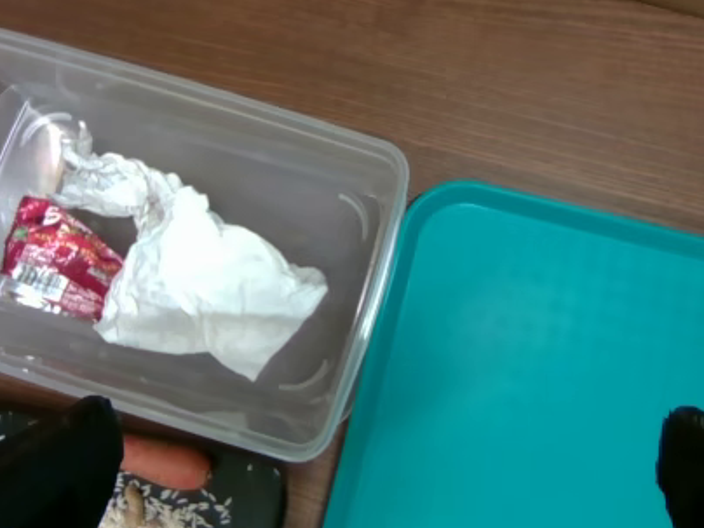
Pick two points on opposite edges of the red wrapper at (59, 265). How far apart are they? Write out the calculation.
True span ≈ 6.7 cm
Endpoints: (44, 309), (76, 219)
Apparent span = √((76 − 44)² + (309 − 219)²) = 96 px
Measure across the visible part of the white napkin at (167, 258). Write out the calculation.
True span ≈ 10.7 cm
Endpoints: (112, 342), (207, 200)
Apparent span = √((207 − 112)² + (342 − 200)²) = 171 px
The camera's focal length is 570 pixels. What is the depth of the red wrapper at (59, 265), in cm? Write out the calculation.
Distance = focal length × true span ÷ apparent span = 570 × 6.7 ÷ 96 = 39.8 cm
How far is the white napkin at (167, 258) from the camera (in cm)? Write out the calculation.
Distance = focal length × true span ÷ apparent span = 570 × 10.7 ÷ 171 = 35.7 cm
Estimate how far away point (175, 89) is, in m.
0.338
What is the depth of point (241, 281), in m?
0.381
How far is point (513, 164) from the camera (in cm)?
43.5
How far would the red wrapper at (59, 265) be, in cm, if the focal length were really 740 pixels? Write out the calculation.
Distance = focal length × true span ÷ apparent span = 740 × 6.7 ÷ 96 = 51.6 cm
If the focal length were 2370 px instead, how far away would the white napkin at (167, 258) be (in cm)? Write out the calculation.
Distance = focal length × true span ÷ apparent span = 2370 × 10.7 ÷ 171 = 148.3 cm
